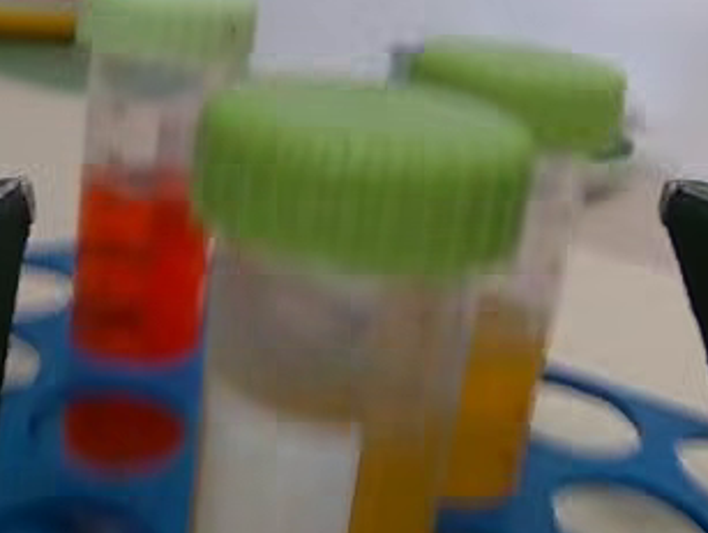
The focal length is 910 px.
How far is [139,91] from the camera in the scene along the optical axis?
0.542ft

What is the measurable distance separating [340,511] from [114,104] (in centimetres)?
10.1

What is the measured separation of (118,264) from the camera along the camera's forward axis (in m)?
0.181

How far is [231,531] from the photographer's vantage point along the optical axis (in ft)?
0.324

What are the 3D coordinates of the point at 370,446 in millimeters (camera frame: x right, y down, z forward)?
(2, 18, 94)

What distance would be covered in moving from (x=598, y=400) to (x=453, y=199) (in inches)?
5.35

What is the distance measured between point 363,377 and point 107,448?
0.093 m

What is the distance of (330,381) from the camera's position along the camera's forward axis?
0.090 m

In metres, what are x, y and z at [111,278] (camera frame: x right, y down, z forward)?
(-0.049, 0.002, 0.182)

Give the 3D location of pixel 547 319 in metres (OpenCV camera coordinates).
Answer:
(0.032, 0.008, 0.158)

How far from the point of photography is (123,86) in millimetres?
166

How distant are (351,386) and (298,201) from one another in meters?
0.020

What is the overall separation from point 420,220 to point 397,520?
0.035 m

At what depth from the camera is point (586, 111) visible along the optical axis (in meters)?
0.137

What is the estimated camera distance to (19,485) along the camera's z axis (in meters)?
0.145

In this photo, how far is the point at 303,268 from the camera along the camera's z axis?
3.38 inches

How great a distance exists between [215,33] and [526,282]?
0.071 metres

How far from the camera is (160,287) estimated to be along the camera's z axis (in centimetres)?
18.4
